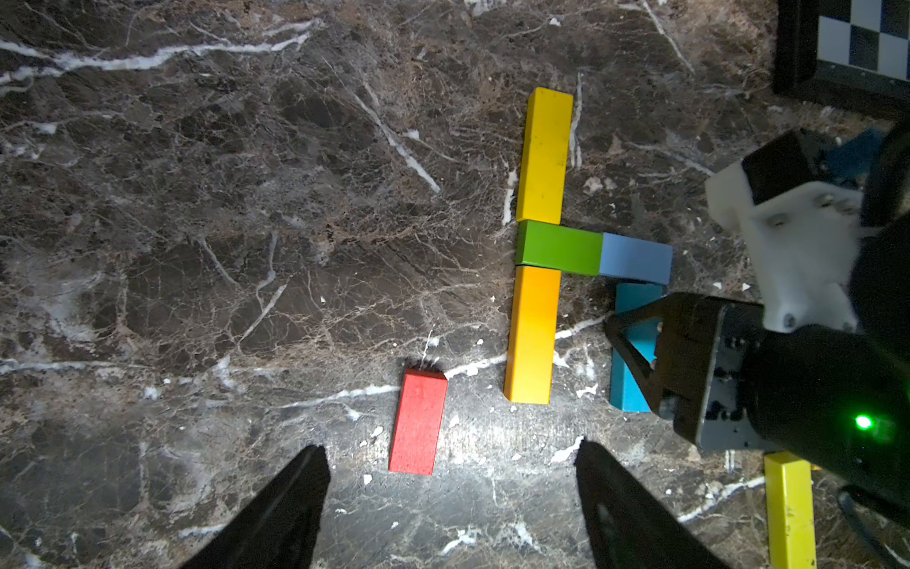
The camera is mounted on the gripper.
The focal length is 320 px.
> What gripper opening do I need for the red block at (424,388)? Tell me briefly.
The red block at (424,388): about 2.9 cm.
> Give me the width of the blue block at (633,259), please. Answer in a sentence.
It measures about 2.9 cm.
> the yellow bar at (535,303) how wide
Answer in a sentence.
It's about 3.2 cm across.
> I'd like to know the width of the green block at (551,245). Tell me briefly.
roughly 3.0 cm
